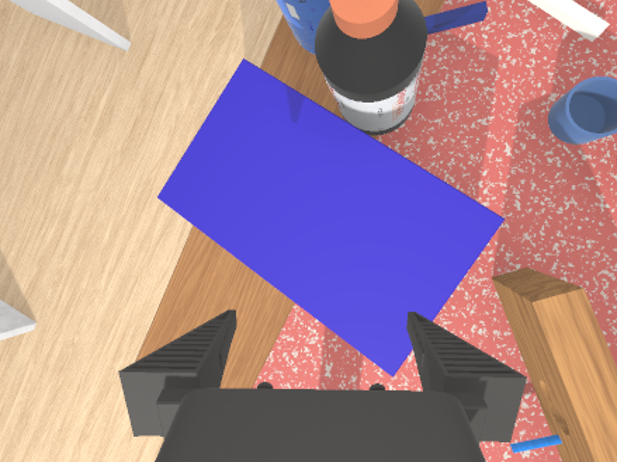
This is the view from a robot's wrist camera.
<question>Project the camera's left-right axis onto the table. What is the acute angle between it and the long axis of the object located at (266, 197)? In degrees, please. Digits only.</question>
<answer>34</answer>
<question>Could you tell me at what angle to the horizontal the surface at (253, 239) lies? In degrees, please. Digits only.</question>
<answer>0</answer>
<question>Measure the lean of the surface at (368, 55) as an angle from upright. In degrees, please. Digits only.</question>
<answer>32</answer>
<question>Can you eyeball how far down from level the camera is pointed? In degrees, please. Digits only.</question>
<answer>77</answer>
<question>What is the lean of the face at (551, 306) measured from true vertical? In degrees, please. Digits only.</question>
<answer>89</answer>
